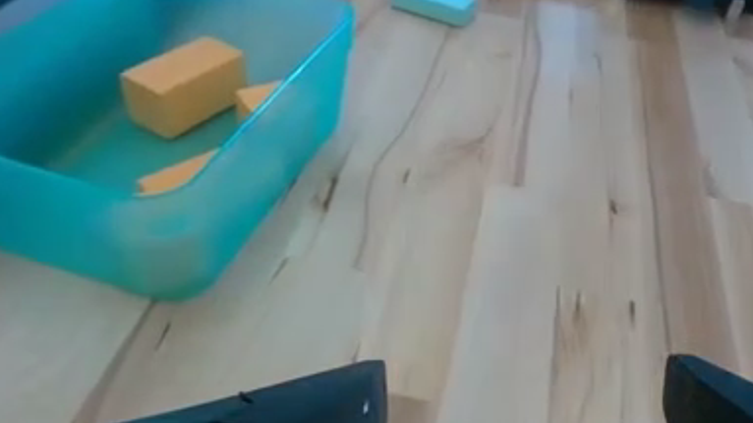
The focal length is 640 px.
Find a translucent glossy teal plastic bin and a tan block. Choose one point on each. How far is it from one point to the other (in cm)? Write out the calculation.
Translucent glossy teal plastic bin: pixel (10, 122), depth ≈ 29.6 cm
Tan block: pixel (179, 85), depth ≈ 33.4 cm
Difference across the image ≈ 6.9 cm
Depth difference = 33.4 - 29.6 = 3.8 cm
Total distance = √(difference across the image² + depth difference²) = √(6.9² + 3.8²) = 7.9 cm
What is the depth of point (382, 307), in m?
0.291
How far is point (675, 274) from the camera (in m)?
0.332
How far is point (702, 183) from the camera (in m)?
0.391
